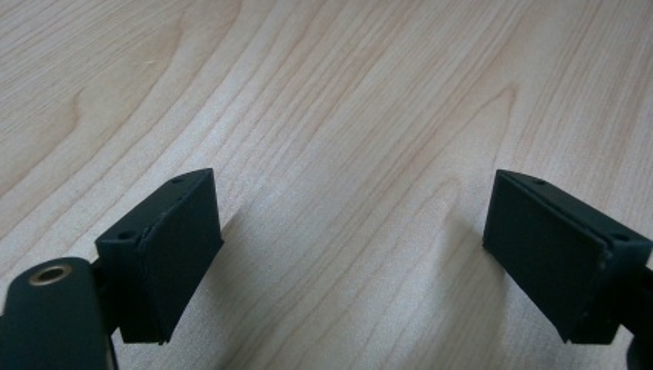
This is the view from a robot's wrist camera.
**Question:** Estimate how far from the lens the point at 167,28 is. Answer in inches. Just the number.
**Answer:** 6

**Question:** In terms of distance to the camera, which is greater: the point at 244,73 or the point at 416,324?
**Answer:** point at 244,73

**Question:** At what distance from the camera does the point at 331,224 appear in inches? Just the number.
**Answer:** 4

**Question:** Tell me the distance from the viewpoint to the point at 19,278. Answer in inches. Just the number.
**Answer:** 2

**Question:** Find out if the point at 353,230 is farther than 10 in from the camera
Answer yes or no.
**Answer:** no

**Question:** Depth reading at the point at 619,39 in inches? Just the number.
**Answer:** 6

